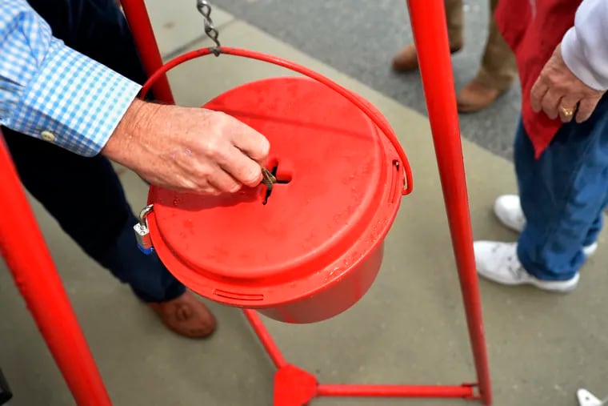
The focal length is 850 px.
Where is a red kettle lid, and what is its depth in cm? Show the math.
Pixel: (302, 200)
Edge pixels: (168, 265), (379, 133)
Size in the image = sqrt((379 - 168)^2 + (265 - 133)^2) = 249 px
Actual size: about 22.7 cm
Depth = focal length * actual size / size in the image = 850 * 22.7 / 249 = 77.5 cm
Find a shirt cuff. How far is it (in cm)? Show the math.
Pixel: (73, 102)
Edge pixels: (10, 118), (140, 87)
Size in the image = sqrt((140 - 10)^2 + (118 - 87)^2) = 134 px
Actual size: about 11.3 cm
Depth = focal length * actual size / size in the image = 850 * 11.3 / 134 = 71.7 cm
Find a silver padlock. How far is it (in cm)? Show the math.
Pixel: (144, 231)
Edge pixels: (143, 208), (144, 253)
Size in the image = sqrt((144 - 143)^2 + (253 - 208)^2) = 45 px
Actual size: about 4.2 cm
Depth = focal length * actual size / size in the image = 850 * 4.2 / 45 = 79.3 cm
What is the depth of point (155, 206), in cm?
80.1
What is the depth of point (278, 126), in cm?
82.4
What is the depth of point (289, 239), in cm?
75.5
